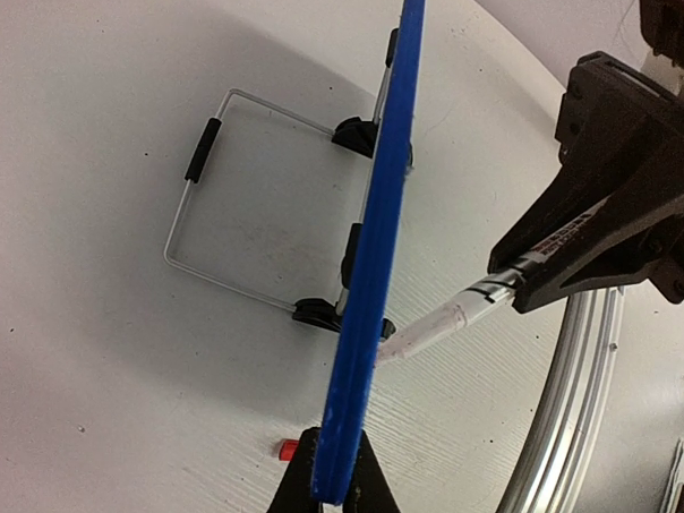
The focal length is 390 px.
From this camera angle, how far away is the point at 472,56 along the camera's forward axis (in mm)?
472

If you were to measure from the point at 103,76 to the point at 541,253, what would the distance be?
335 millimetres

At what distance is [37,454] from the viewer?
0.561 ft

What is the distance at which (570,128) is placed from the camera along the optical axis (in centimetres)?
12.9

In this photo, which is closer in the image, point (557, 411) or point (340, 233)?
point (340, 233)

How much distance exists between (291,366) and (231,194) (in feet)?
0.432

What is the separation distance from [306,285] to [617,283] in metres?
0.205

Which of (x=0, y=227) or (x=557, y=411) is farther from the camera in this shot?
(x=557, y=411)

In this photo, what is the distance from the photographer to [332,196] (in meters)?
0.310

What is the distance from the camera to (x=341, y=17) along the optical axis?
0.385 meters

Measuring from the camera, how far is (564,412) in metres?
0.340

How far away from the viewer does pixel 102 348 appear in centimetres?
21.1

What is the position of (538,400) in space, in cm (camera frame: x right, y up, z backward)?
(20.0, -14.8, -34.1)

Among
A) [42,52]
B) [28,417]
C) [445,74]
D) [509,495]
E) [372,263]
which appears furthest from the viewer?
[445,74]

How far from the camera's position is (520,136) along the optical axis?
0.456 meters

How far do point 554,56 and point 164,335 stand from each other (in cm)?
74.1

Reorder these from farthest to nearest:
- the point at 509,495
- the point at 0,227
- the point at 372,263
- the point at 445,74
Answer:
the point at 445,74
the point at 509,495
the point at 0,227
the point at 372,263

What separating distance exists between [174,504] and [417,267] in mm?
261

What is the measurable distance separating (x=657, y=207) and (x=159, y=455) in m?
0.281

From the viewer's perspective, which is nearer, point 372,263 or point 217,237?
point 372,263

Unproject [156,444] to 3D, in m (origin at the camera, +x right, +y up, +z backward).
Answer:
(-0.118, -0.121, -0.207)

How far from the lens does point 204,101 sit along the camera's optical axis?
28.7cm

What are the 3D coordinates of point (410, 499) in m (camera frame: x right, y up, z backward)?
(0.055, -0.193, -0.262)
